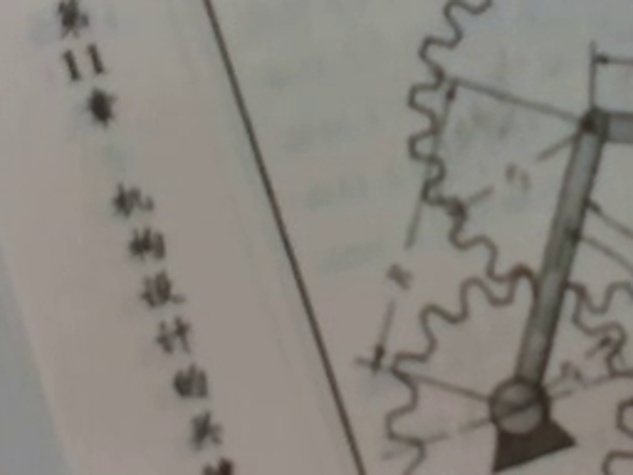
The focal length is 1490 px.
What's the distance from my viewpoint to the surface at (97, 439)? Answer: 4.7 inches.
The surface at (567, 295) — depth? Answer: 4.6 inches.
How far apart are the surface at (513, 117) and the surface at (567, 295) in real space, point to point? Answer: 0.6 inches.
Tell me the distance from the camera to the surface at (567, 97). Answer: 4.7 inches.
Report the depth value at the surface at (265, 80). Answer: 4.8 inches.
